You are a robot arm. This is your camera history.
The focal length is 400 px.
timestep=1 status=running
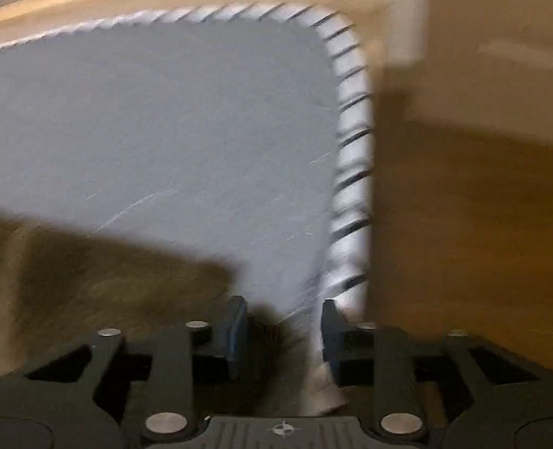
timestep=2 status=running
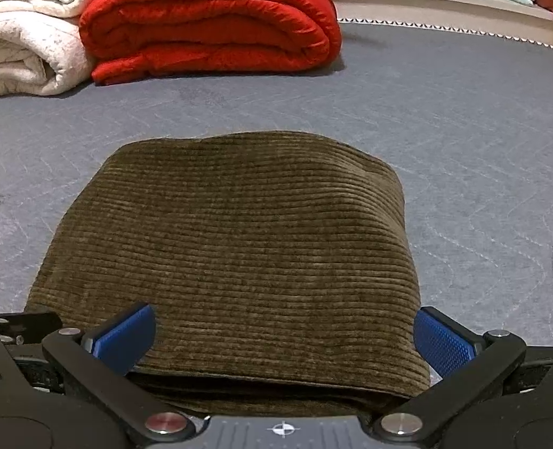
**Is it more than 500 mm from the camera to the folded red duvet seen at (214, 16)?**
yes

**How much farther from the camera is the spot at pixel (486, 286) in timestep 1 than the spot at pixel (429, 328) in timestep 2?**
674 mm

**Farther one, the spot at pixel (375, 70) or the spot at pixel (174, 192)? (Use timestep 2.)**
the spot at pixel (375, 70)

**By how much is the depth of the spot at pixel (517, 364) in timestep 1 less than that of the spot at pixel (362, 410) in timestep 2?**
155 mm

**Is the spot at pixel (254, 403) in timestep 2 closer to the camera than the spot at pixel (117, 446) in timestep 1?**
no

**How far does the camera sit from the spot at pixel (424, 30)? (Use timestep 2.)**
1173 mm

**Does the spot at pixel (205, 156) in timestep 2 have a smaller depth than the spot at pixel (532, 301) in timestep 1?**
yes

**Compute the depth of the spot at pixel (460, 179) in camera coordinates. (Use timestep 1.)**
931 mm

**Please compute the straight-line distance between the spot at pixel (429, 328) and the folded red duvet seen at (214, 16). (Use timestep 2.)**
790 mm

